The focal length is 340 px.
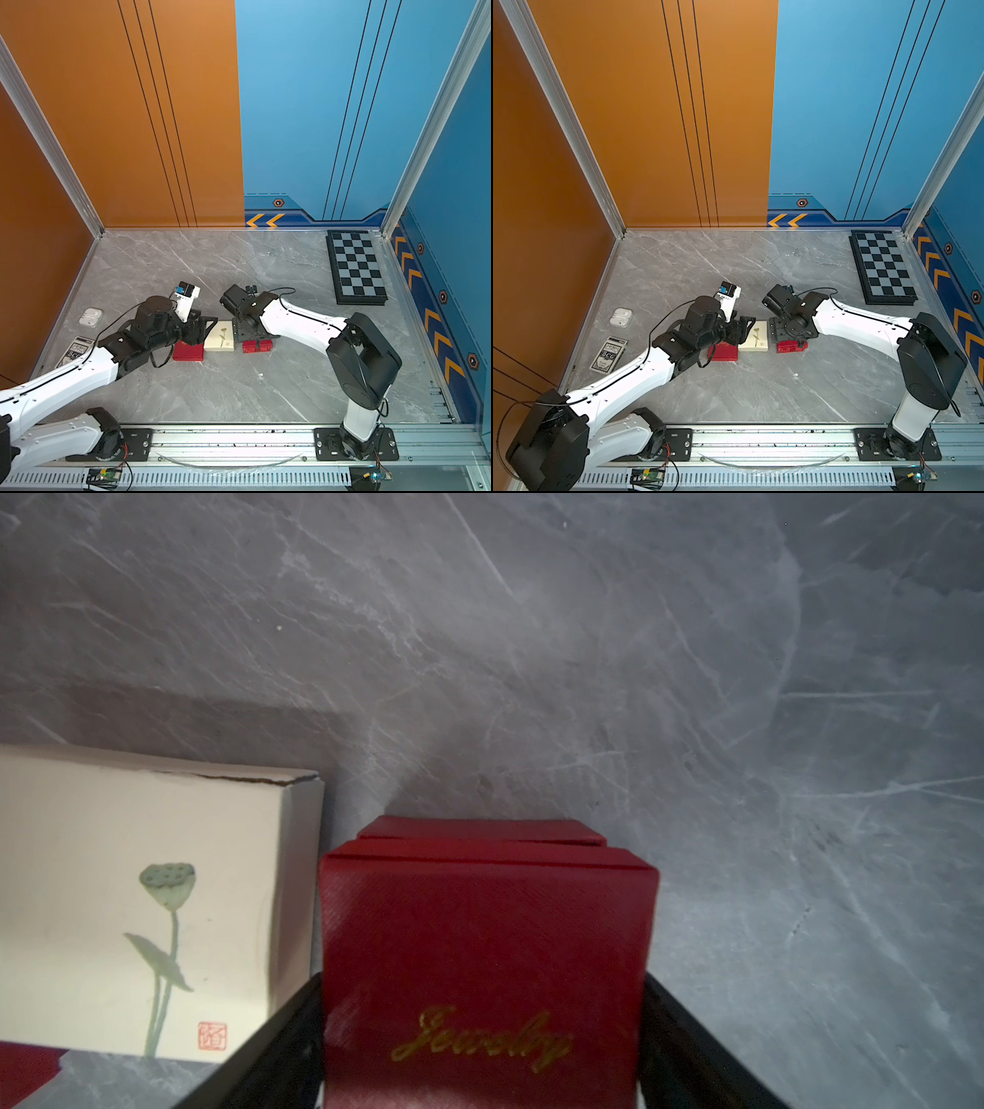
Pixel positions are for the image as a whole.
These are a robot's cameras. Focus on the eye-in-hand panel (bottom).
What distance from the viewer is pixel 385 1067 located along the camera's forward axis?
0.281 feet

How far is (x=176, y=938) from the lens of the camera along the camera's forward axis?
106mm

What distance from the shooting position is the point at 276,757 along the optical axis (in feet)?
0.45

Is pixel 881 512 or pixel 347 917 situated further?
pixel 881 512

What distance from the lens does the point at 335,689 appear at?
13.6 centimetres

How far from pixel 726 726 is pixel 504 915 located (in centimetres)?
12.3

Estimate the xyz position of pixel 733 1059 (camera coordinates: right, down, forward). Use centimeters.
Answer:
(4.8, 4.7, 6.5)

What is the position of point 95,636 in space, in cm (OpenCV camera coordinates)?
(-14.8, -5.6, 13.2)

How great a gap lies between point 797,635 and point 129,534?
0.852 ft

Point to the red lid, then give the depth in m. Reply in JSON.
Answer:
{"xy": [487, 946], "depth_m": 0.085}

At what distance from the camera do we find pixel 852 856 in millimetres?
148

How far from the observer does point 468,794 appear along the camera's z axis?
141 millimetres

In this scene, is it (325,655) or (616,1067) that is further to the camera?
(325,655)

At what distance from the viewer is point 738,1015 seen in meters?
0.15

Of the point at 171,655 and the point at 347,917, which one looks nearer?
the point at 347,917

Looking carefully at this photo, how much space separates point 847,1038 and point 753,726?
143mm

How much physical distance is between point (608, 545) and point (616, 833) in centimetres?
10.6

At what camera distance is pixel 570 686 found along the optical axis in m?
0.14
